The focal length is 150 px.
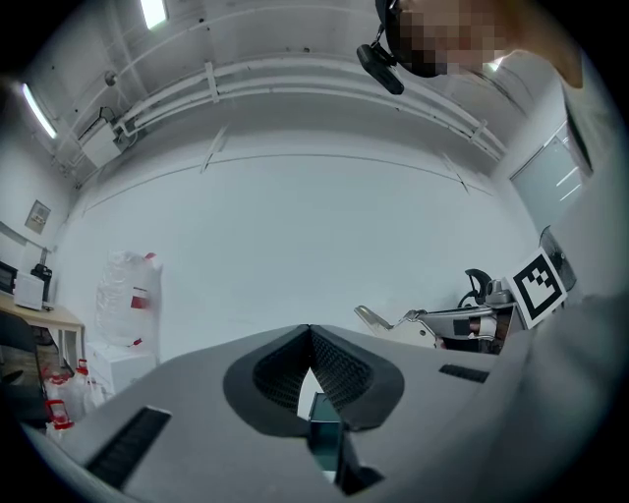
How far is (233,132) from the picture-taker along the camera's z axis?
1.191 meters

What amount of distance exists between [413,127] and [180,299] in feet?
10.585

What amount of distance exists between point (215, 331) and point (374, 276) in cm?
81.6

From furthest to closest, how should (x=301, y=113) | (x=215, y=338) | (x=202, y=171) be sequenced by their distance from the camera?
(x=301, y=113) → (x=202, y=171) → (x=215, y=338)

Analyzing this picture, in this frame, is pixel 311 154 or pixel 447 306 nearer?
pixel 447 306

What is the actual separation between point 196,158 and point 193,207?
24.45 inches

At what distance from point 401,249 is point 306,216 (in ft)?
1.892

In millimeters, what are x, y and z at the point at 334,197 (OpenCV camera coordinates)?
(122, -329, 875)

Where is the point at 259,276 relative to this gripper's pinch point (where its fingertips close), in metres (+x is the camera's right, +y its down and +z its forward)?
(-0.268, 0.066, 0.566)

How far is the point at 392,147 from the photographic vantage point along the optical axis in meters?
1.284

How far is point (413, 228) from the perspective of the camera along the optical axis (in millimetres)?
845

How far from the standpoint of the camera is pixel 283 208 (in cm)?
82.3

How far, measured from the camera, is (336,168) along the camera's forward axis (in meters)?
0.981

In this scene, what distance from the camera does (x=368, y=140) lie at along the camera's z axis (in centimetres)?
127.1

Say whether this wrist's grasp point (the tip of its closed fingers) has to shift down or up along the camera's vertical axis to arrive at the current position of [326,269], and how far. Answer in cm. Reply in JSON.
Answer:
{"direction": "down", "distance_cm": 3.5}

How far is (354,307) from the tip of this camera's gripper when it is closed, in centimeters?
60.9

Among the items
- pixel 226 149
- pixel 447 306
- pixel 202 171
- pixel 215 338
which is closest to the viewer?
pixel 215 338

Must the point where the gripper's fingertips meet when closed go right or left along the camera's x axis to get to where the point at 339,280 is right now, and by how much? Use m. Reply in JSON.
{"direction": "right", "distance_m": 0.111}

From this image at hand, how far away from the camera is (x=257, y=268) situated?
0.689 m

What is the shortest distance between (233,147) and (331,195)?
105.1cm

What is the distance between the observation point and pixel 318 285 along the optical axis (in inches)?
26.80

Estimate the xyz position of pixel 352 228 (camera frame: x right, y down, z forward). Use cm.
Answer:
(20.9, -12.9, 80.4)

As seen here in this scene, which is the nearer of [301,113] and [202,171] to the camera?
[202,171]

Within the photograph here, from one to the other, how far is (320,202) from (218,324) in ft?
2.756

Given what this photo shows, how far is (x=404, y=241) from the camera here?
803 mm

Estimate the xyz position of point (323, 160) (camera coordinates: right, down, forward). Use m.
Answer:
(0.068, -0.679, 1.004)
